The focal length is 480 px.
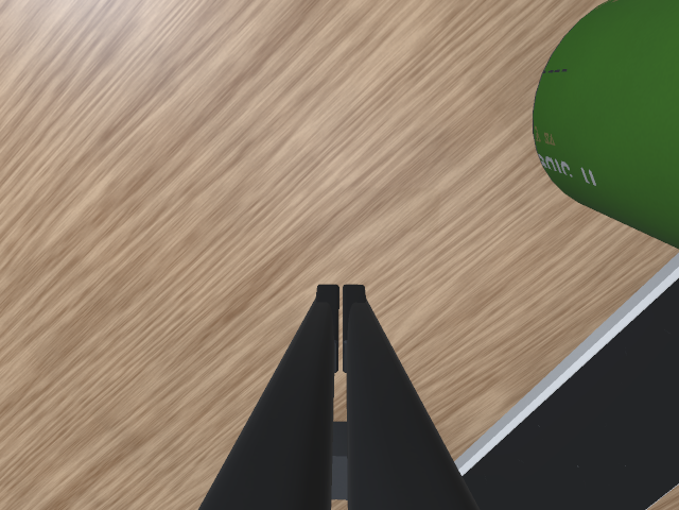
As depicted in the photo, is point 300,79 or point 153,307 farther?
point 153,307

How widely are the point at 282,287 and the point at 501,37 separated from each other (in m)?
0.106

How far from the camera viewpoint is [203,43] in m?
0.144

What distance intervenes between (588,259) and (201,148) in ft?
0.447

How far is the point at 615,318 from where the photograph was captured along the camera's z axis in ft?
0.561

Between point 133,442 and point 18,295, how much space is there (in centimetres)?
7.0

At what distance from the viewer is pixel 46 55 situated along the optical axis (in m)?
0.145

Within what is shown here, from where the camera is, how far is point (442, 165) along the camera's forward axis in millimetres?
157

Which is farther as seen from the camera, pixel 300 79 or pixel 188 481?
pixel 188 481

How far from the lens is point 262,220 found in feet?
0.532

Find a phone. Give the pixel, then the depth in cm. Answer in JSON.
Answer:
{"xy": [593, 419], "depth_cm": 18.0}

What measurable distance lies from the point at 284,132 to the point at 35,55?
0.077 m

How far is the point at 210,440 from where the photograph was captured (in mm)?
191

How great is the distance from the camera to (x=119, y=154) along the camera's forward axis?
0.506 ft

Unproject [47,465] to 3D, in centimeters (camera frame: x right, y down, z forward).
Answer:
(-11.7, 8.4, 19.3)

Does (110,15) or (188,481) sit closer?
(110,15)

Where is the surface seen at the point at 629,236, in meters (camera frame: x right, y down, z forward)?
(0.099, -0.006, 0.166)

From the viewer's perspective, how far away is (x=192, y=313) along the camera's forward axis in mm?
173
